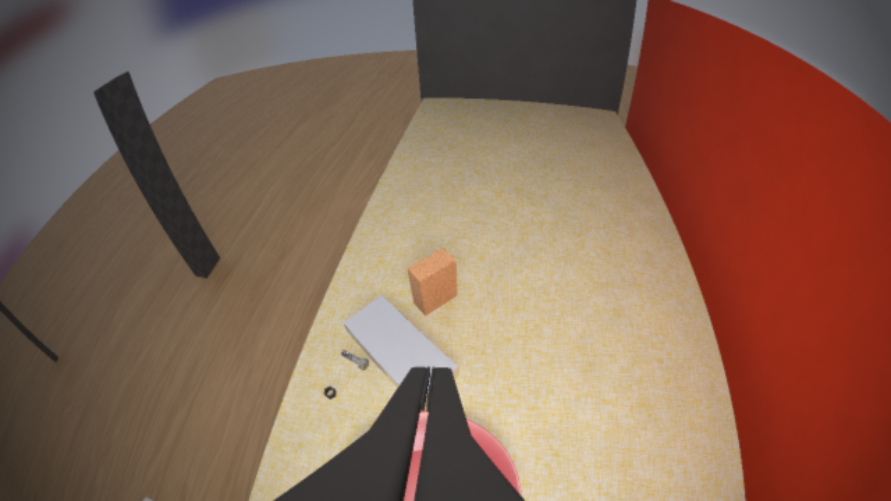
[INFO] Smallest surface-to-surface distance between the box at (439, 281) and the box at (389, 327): 3.3 cm
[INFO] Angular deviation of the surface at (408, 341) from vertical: 90 degrees
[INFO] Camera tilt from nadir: 44 degrees
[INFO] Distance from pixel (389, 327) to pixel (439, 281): 10.0 cm
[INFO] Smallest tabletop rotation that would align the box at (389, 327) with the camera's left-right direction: 47 degrees
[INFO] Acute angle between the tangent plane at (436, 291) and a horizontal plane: 90 degrees
